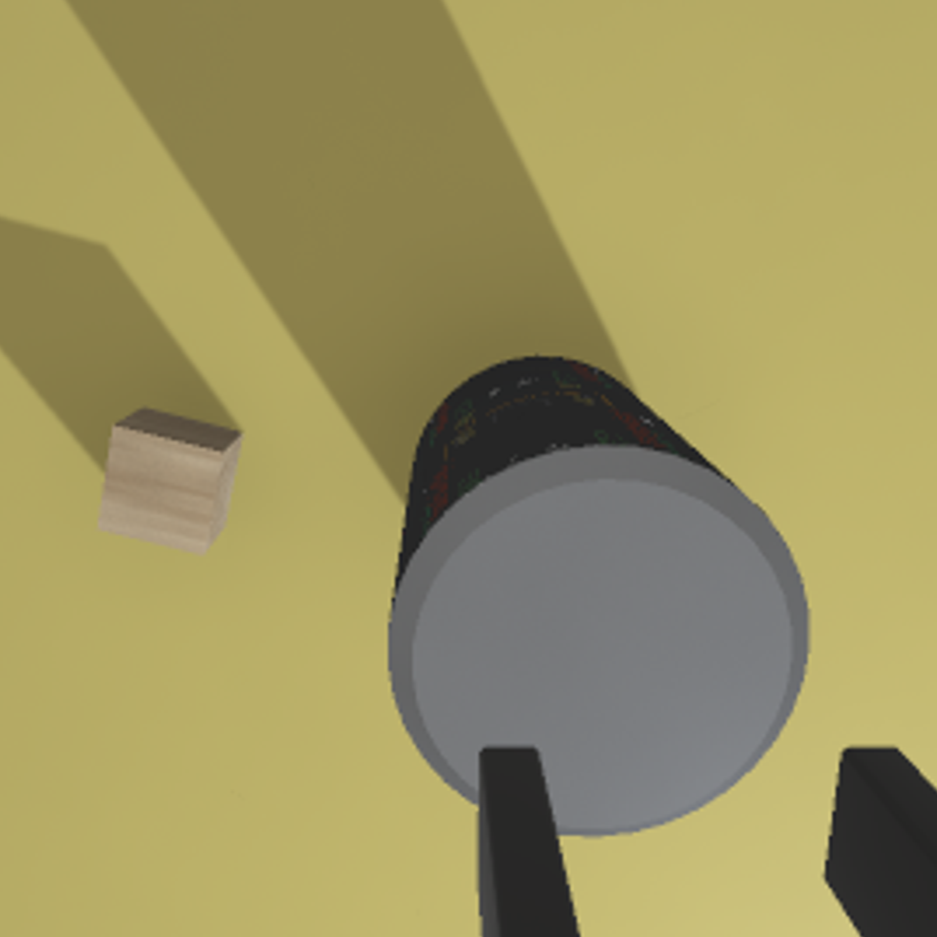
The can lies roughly 0.037 m from the fingertips.
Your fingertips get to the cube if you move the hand 0.093 m to the left, 0.015 m up and 0.130 m forward.
